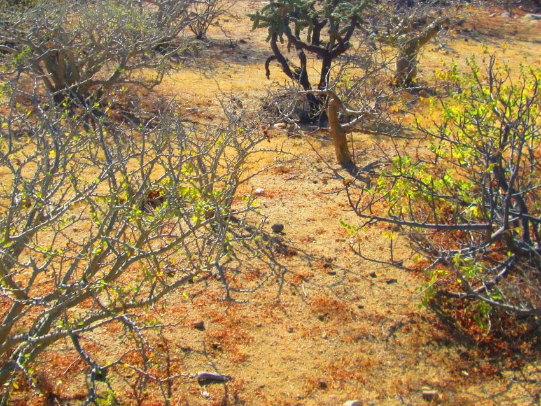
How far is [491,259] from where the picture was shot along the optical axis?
467cm

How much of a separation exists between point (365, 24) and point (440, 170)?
5.61m

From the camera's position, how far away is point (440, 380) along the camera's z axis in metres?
3.85

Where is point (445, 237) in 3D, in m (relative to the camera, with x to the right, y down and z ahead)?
(1.06, 0.20, 4.78)

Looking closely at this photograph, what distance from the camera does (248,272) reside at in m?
4.78

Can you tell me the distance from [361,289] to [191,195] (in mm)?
1476

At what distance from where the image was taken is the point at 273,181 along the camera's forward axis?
20.5ft

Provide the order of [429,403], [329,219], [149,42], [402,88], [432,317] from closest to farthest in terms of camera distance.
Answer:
[429,403], [432,317], [329,219], [402,88], [149,42]

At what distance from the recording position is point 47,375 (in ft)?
12.0

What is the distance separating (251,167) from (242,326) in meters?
1.91

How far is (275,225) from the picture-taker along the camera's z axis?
5.36 metres

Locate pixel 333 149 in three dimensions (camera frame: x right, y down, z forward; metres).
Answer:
(0.59, -0.51, 7.24)

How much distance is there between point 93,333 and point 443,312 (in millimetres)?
1908

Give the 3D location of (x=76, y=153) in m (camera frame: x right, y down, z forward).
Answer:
(-0.91, -0.23, 3.58)

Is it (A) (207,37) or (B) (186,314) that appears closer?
(B) (186,314)

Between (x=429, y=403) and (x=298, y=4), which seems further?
(x=298, y=4)

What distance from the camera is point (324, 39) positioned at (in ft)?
38.7

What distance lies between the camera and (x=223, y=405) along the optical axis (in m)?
3.60

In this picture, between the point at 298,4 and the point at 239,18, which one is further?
the point at 239,18

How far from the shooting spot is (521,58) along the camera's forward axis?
11.8 m

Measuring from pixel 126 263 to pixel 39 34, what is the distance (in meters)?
5.43

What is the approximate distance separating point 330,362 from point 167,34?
535 centimetres

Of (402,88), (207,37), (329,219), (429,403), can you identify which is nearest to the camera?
(429,403)
